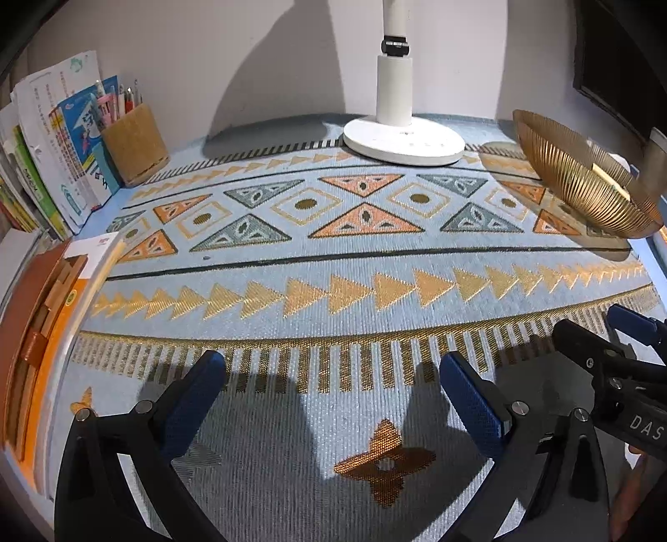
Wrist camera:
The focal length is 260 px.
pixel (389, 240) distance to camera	178 mm
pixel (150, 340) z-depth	137 mm
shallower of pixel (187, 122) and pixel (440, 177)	pixel (440, 177)
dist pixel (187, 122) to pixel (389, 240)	412 mm
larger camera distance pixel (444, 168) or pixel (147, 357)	pixel (444, 168)
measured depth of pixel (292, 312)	146 mm
